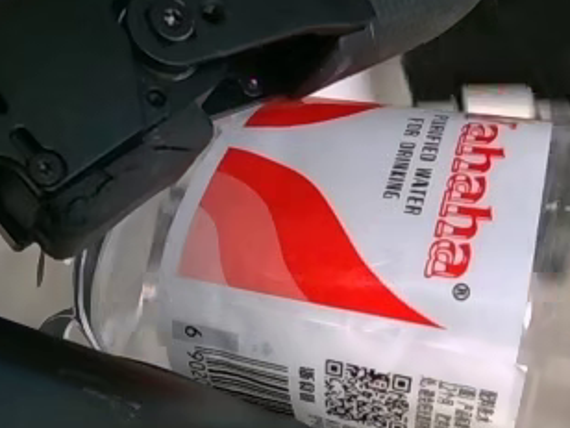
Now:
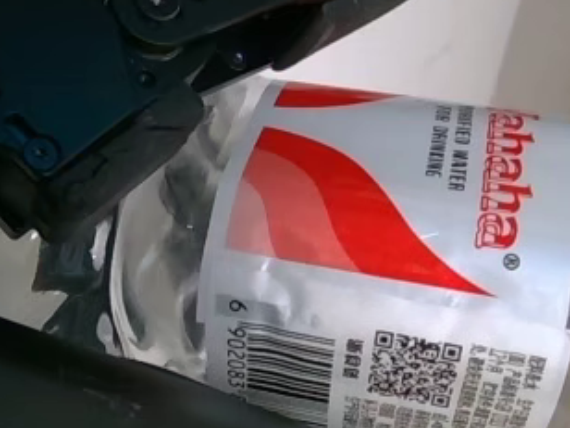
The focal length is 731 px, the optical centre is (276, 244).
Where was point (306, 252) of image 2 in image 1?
moved
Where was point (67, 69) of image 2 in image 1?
moved
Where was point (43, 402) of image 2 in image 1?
on the gripper
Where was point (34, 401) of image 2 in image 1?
on the gripper
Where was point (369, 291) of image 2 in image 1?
moved
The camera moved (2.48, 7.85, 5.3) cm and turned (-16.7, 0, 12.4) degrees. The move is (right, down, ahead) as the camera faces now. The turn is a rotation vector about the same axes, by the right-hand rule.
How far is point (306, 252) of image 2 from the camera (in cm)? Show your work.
In image 1: it moved, so can't triangulate
Depth by eye ≈ 9.3 cm
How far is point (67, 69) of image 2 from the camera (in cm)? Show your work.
In image 1: it moved, so can't triangulate
Depth by eye ≈ 7.8 cm
